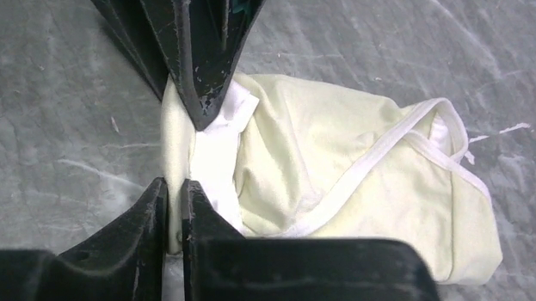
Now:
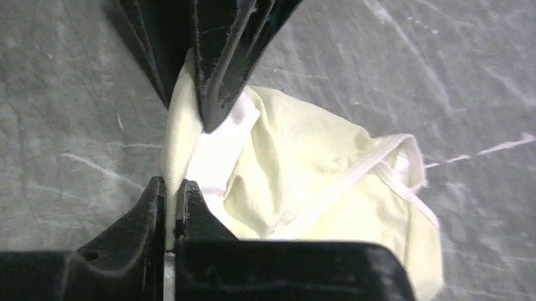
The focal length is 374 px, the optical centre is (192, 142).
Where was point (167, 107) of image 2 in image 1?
[160, 105]
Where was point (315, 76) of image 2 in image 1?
[326, 55]
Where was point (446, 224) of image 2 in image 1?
[503, 204]
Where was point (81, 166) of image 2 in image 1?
[78, 170]
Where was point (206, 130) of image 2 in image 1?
[196, 127]
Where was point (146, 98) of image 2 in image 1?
[140, 98]
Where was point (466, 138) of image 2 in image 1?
[524, 104]
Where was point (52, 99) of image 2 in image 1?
[46, 108]
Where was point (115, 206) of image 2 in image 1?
[114, 207]
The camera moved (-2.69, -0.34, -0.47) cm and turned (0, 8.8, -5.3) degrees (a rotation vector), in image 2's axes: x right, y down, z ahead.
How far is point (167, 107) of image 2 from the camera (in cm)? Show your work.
Match in image 1: (160, 105)
Lens distortion: small
Corrected for the turn = (160, 105) rotated by (0, -8.8, 5.3) degrees = (105, 99)
Disparity in x = 105 - 167 = -62 px
Pixels from centre = 105 - 192 = -87 px
Depth = (focal length × move right - pixels from centre × move ahead) / disparity = (374 × (-2.69) - (-87) × (-0.47)) / (-62) = (-1006.06 - 40.89) / (-62) = -1046.95 / (-62) = 16.9 cm
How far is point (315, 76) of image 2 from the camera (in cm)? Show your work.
Match in image 1: (326, 55)
Lens distortion: small
Corrected for the turn = (326, 55) rotated by (0, -8.8, 5.3) degrees = (271, 68)
Disparity in x = 271 - 315 = -44 px
Pixels from centre = 271 - 192 = 79 px
Depth = (focal length × move right - pixels from centre × move ahead) / disparity = (374 × (-2.69) - 79 × (-0.47)) / (-44) = (-1006.06 - (-37.13)) / (-44) = -968.93 / (-44) = 22.0 cm
